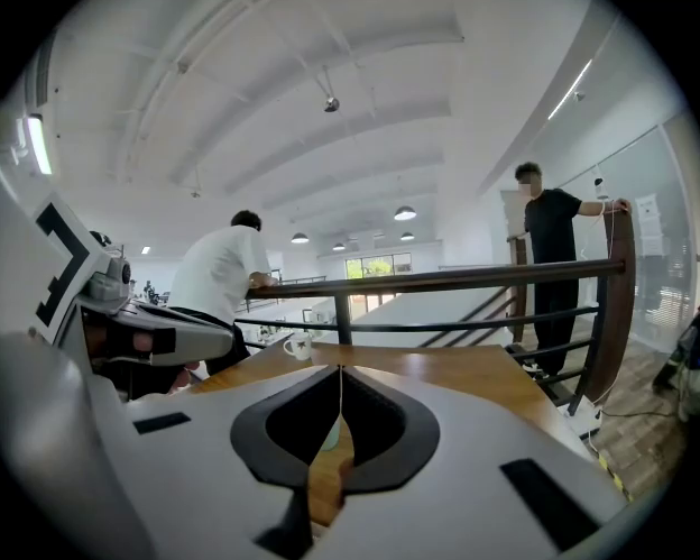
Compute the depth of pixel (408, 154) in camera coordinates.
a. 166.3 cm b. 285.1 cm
b
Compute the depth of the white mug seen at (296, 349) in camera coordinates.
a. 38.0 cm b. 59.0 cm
b
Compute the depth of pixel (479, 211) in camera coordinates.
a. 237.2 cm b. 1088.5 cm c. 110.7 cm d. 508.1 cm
a
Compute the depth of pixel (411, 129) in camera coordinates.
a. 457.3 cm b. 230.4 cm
b
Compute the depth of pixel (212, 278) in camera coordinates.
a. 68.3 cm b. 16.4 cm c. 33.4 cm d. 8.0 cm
a
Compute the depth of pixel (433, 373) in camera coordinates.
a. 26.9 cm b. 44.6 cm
b
